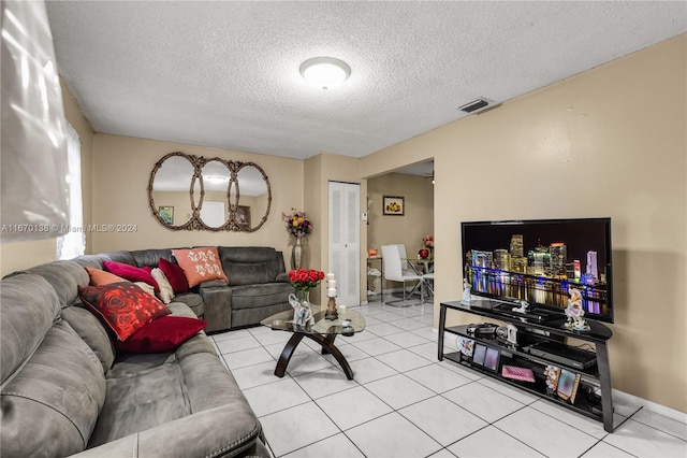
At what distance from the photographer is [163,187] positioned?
4.32 m

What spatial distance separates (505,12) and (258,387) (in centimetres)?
296

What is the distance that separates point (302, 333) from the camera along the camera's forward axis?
262cm

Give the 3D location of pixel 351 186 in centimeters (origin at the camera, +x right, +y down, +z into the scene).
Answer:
(13, -68, 519)

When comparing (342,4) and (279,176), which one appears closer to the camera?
(342,4)

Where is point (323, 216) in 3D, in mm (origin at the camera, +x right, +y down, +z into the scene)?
(-303, -189, 4918)

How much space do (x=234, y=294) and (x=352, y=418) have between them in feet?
7.74

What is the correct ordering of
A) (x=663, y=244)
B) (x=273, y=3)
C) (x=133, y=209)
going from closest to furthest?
(x=273, y=3) < (x=663, y=244) < (x=133, y=209)

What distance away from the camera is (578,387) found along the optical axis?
2.15m

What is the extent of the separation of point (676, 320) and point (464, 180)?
195 centimetres

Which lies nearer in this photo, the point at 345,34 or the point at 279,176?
the point at 345,34

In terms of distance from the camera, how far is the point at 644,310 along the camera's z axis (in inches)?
85.2

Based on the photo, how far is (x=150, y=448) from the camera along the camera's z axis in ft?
2.70

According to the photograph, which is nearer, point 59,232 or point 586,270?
point 59,232

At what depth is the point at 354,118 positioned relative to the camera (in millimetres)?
3473

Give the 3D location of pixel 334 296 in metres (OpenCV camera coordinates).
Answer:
(-0.08, 0.60, 2.87)

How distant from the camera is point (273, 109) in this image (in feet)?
10.5

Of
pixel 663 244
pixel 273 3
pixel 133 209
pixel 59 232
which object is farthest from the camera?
pixel 133 209

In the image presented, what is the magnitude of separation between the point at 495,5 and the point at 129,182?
4287 mm

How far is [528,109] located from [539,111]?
10cm

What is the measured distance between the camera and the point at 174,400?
1403mm

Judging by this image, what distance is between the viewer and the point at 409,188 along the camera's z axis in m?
6.74

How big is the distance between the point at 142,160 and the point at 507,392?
4699 mm
